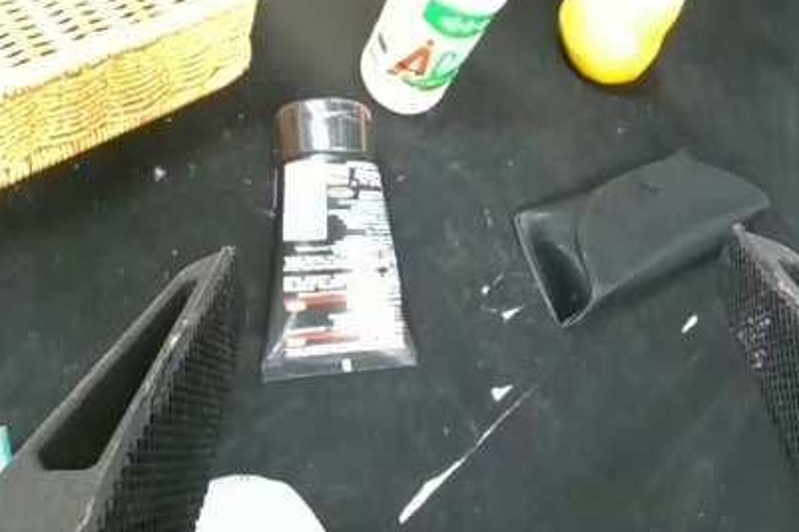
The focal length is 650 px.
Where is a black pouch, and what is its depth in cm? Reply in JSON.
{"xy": [608, 238], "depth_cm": 37.3}
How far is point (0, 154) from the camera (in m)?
0.26
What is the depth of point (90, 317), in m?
0.28
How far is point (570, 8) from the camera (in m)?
0.42
